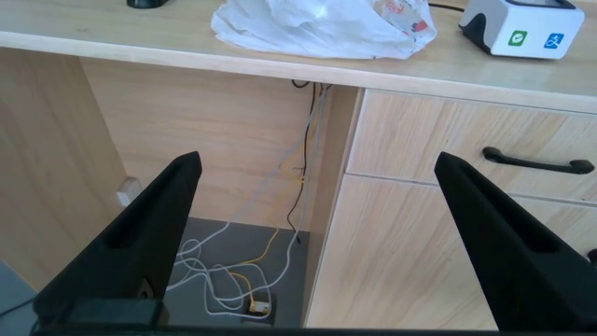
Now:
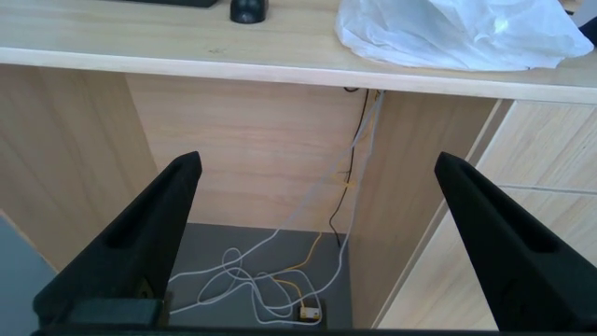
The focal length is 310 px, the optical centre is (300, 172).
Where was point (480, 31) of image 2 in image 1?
[300, 15]
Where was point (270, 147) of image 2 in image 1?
[225, 139]
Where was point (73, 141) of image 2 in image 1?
[11, 122]
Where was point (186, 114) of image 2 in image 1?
[140, 103]
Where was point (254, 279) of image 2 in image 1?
[208, 271]
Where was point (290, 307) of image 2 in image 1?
[240, 300]
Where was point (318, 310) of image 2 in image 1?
[268, 304]
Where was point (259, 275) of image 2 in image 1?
[215, 267]
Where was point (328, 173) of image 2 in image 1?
[284, 168]
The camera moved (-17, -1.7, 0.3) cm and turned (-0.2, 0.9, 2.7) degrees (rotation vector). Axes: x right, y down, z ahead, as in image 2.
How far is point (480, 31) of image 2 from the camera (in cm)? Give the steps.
Same point in image 1: (300, 15)
Lens distortion: small
Without the rotation = (300, 15) rotated by (0.2, -0.9, -2.7) degrees = (288, 14)
Shift in x = 288 − 480 = -192 px
Pixels from centre = 288 − 300 = -12 px
Depth = (focal length × move right − pixels from centre × move ahead) ÷ shift = (310 × (-17) − (-12) × 0.3) ÷ (-192) = (-5270 − (-3.6)) ÷ (-192) = -5266.4 ÷ (-192) = 27.4 cm
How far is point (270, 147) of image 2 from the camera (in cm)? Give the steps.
Same point in image 1: (225, 139)
Lens distortion: small
Without the rotation = (225, 139) rotated by (0.2, -0.9, -2.7) degrees = (218, 141)
Shift in x = 218 − 270 = -52 px
Pixels from centre = 218 − 300 = -82 px
Depth = (focal length × move right − pixels from centre × move ahead) ÷ shift = (310 × (-17) − (-82) × 0.3) ÷ (-52) = (-5270 − (-24.6)) ÷ (-52) = -5245.4 ÷ (-52) = 100.9 cm
